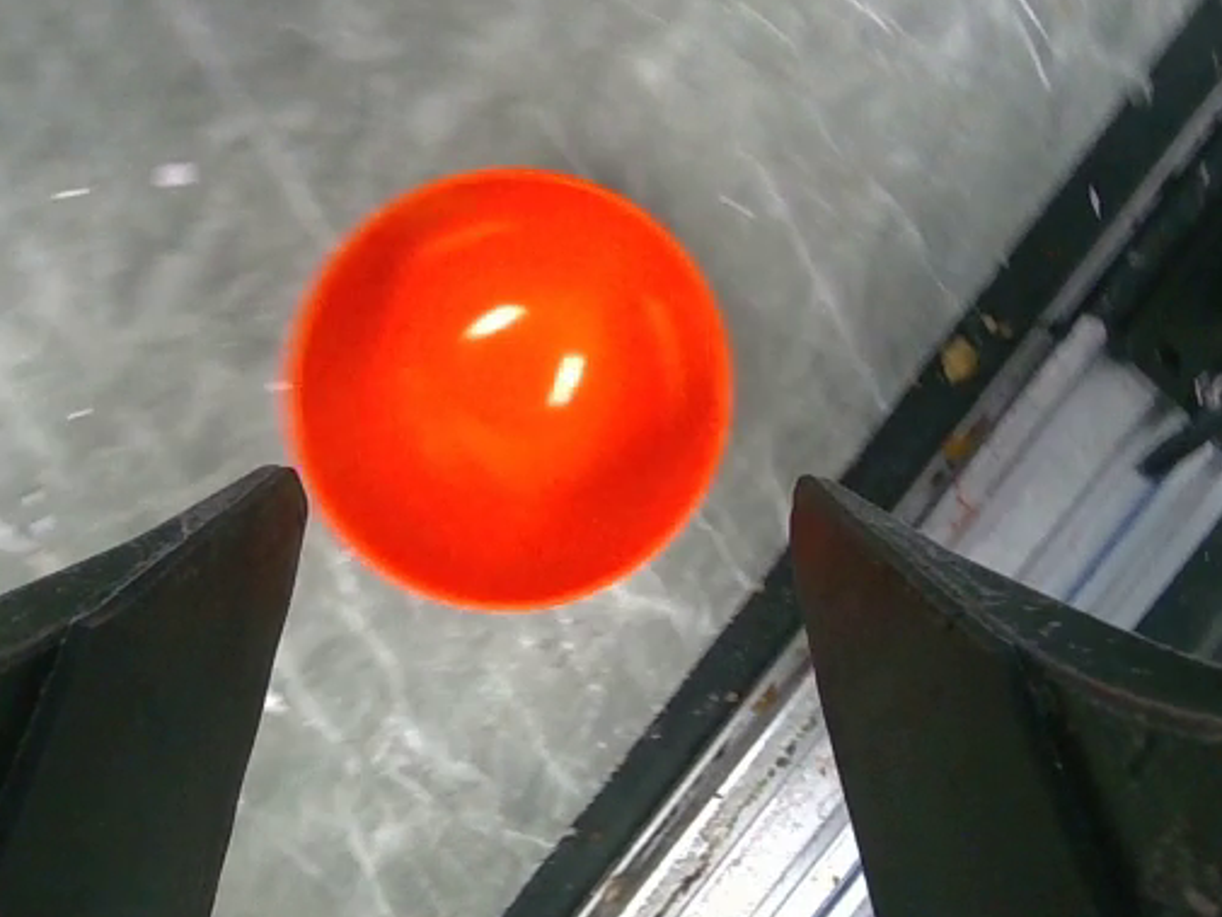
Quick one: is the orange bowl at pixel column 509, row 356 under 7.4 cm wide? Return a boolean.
False
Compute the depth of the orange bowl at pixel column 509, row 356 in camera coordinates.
273 mm
